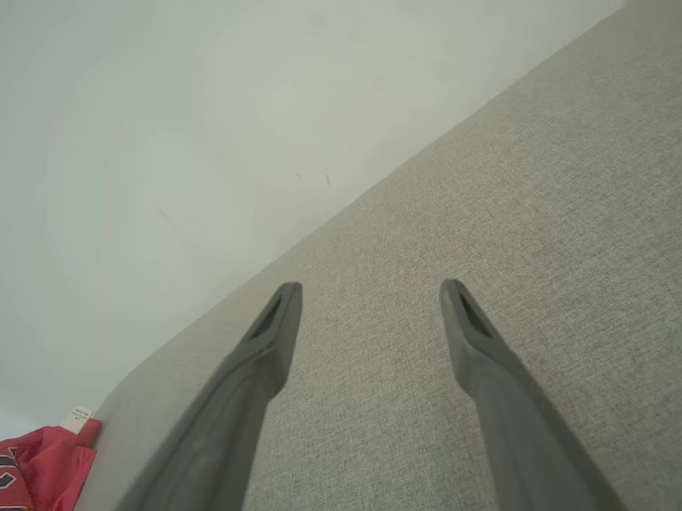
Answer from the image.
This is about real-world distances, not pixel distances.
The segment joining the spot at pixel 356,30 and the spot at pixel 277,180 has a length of 26 cm.
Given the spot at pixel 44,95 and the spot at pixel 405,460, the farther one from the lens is the spot at pixel 44,95.
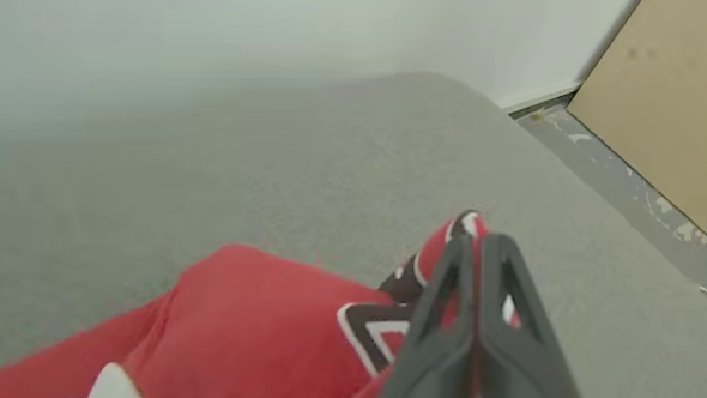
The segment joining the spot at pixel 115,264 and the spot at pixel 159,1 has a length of 27 cm.
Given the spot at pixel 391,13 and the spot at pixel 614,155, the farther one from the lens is the spot at pixel 614,155.
